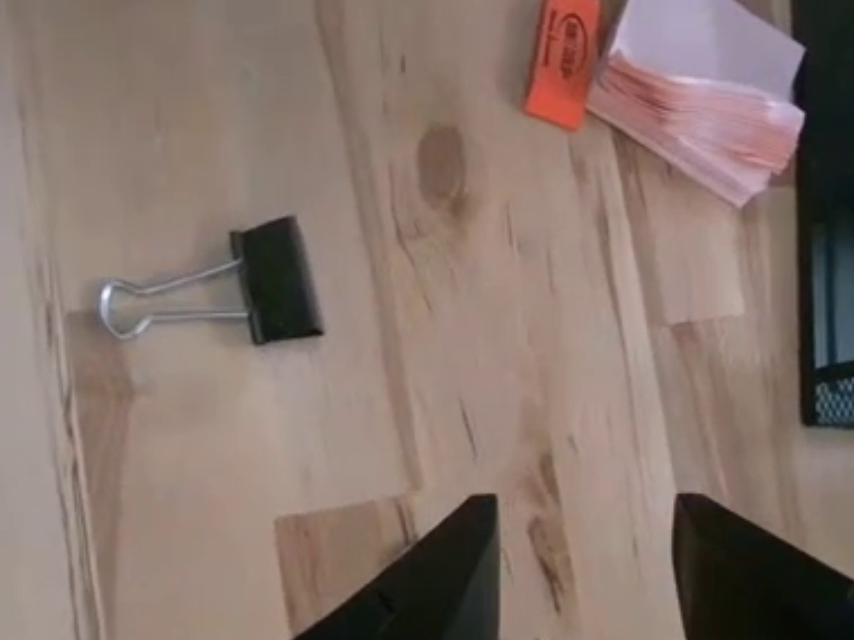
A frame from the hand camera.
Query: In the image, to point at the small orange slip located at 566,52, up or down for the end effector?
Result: up
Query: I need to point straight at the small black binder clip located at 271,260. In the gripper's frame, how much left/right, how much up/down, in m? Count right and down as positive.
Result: -0.082, -0.020
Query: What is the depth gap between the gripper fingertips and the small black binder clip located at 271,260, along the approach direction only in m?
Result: 0.106
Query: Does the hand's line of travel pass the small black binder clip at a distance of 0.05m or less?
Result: No
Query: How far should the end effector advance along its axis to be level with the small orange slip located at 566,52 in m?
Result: 0.176
